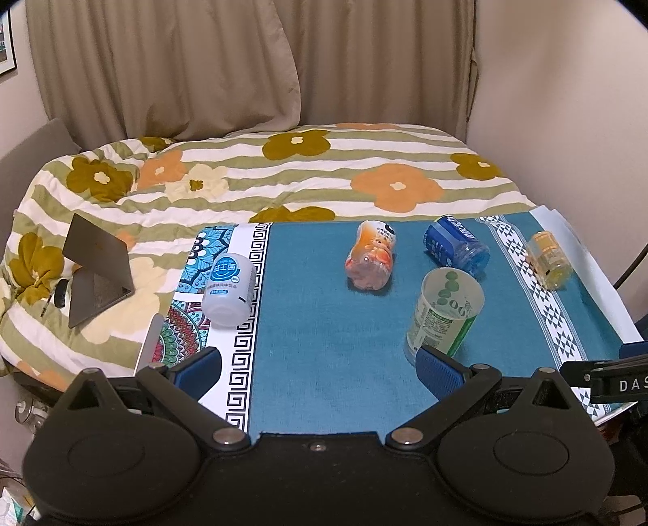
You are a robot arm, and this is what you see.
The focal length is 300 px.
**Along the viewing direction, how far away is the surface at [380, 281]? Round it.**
37 centimetres.

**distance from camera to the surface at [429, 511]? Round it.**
4 centimetres.

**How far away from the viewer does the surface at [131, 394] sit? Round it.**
8 centimetres.

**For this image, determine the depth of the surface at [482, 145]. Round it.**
121 centimetres.

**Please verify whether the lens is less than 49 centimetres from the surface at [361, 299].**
Yes.

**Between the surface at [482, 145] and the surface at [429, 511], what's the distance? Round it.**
157 centimetres.

